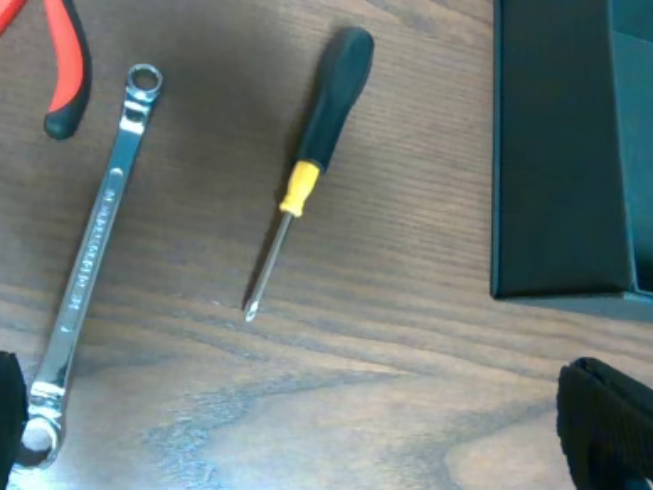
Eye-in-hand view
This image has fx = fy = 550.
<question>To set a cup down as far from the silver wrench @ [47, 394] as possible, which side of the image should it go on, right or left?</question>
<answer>right</answer>
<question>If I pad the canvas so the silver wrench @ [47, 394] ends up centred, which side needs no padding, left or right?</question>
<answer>right</answer>
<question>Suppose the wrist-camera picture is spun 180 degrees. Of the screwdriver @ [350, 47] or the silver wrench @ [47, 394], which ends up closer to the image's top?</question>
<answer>the silver wrench</answer>
